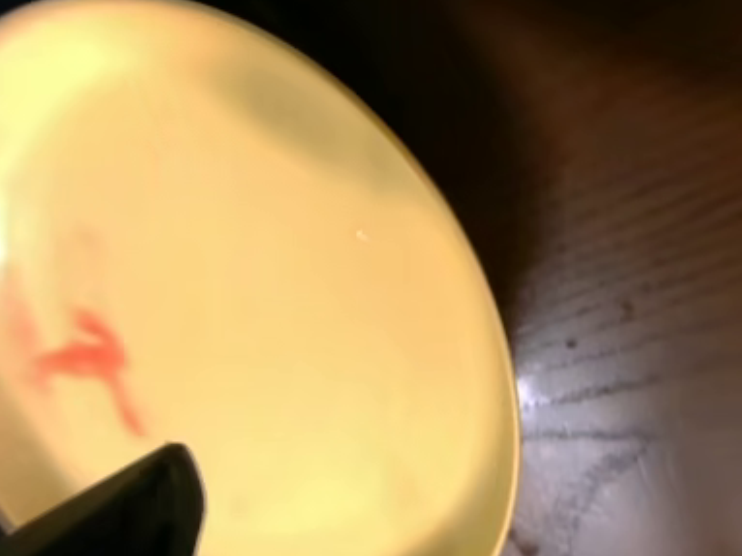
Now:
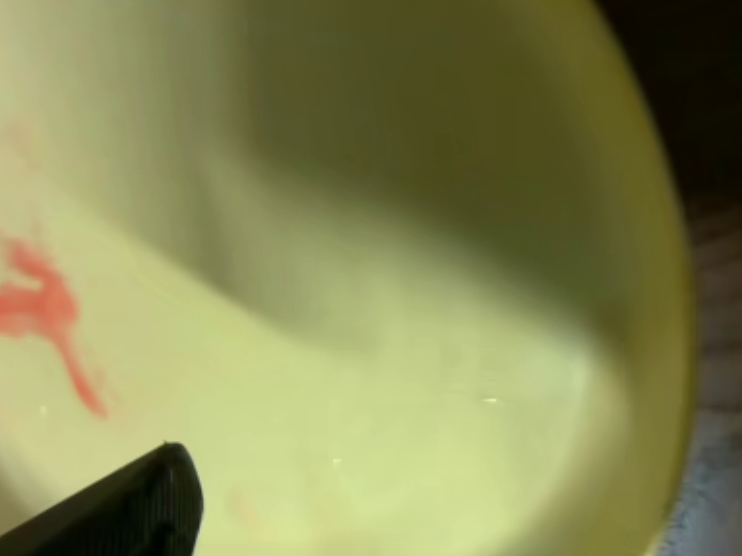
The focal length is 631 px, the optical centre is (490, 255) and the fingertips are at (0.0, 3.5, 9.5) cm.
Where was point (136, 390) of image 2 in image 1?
[170, 420]
